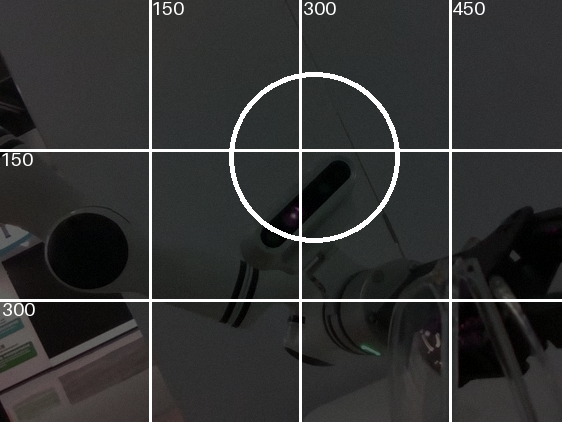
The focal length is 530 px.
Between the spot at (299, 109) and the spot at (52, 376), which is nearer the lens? spot at (299, 109)
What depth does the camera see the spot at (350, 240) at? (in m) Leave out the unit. 0.732
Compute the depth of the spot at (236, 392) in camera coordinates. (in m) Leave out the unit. 0.763
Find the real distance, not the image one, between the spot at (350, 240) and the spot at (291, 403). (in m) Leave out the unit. 0.248
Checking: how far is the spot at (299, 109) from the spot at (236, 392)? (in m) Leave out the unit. 0.408
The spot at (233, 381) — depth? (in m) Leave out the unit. 0.762
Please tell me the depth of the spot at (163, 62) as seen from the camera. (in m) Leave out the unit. 0.719
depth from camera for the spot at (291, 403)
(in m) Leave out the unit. 0.760
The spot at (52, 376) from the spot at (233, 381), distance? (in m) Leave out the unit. 4.508
